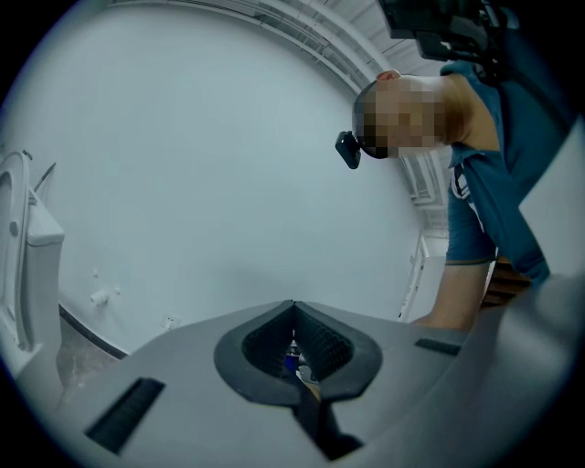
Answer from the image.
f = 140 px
- farther from lens, the surface at (396, 200) or the plain wall at (201, 164): The surface at (396, 200)
- nearer the camera, the surface at (404, 278) or the surface at (208, 234): The surface at (208, 234)
- the surface at (316, 257) camera depth: 31.6 inches
- viewer distance to the surface at (345, 167): 35.0 inches
- 3D distance between the surface at (345, 167) and the plain wall at (201, 164): 34.7 inches
